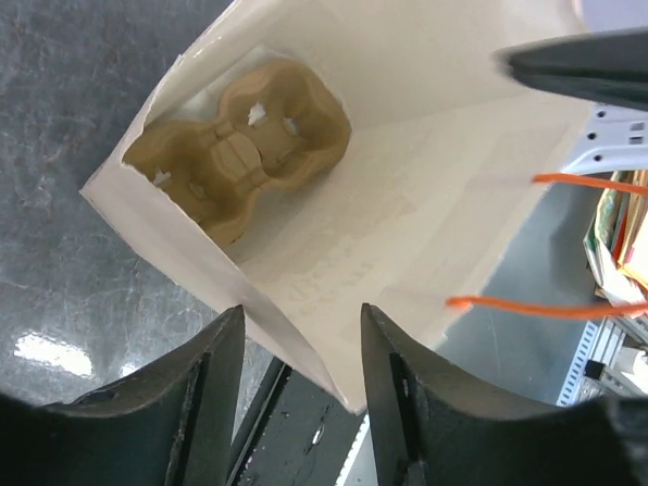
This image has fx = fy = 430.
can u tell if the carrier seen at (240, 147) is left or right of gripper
left
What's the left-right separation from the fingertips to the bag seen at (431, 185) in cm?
8.2 centimeters right
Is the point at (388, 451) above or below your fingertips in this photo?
below
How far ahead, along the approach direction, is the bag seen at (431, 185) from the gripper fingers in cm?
about 13.2 centimeters
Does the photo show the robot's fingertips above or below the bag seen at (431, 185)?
below
